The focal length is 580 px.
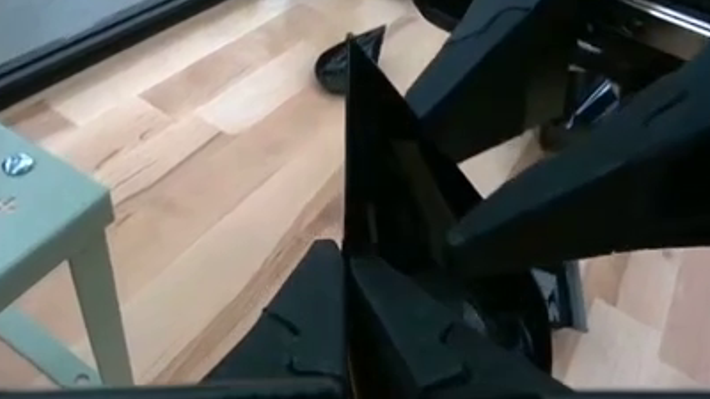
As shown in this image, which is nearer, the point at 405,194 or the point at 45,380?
the point at 405,194

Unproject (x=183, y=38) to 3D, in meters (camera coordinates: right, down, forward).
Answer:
(-0.154, -0.145, 0.496)

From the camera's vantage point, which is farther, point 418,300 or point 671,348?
point 671,348

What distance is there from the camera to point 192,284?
327 millimetres

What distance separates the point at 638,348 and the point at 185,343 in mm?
267

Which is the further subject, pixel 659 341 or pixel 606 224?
pixel 659 341

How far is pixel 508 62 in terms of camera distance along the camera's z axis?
0.446 feet

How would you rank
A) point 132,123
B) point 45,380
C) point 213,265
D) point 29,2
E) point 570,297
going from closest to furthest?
point 45,380 → point 213,265 → point 570,297 → point 132,123 → point 29,2

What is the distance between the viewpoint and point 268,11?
557 mm

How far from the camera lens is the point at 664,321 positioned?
0.386 metres

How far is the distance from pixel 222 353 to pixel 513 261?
22.8cm

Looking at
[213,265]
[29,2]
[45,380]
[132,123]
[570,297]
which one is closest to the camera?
[45,380]

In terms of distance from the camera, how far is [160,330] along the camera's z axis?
304mm

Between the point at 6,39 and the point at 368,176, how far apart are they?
2.117 m

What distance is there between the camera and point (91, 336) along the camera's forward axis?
0.202 meters

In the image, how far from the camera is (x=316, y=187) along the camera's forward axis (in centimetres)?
40.3

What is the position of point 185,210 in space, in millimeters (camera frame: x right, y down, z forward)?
(-110, 7, 363)

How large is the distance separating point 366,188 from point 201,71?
39.6 cm

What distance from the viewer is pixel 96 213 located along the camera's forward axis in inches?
6.53

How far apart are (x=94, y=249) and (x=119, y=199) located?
0.196 m

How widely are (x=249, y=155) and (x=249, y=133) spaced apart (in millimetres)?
23

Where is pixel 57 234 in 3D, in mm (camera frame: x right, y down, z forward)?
(-84, 10, 154)

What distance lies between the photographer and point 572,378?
13.44 inches
